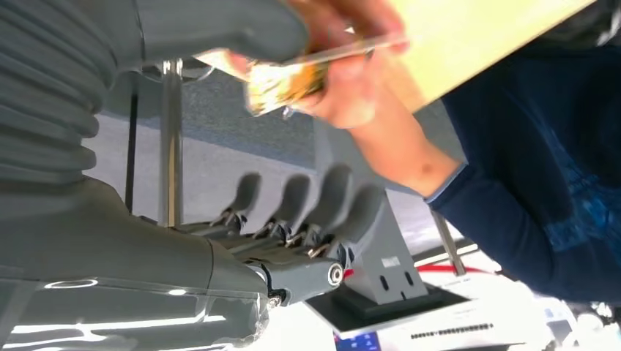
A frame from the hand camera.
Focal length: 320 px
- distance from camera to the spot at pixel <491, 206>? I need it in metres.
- approx. 0.346 metres
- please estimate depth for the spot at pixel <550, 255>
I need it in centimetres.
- approx. 35.5 centimetres
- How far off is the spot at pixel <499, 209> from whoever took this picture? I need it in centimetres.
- approx. 34.8 centimetres
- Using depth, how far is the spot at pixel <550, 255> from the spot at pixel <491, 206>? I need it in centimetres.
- approx. 9.3 centimetres
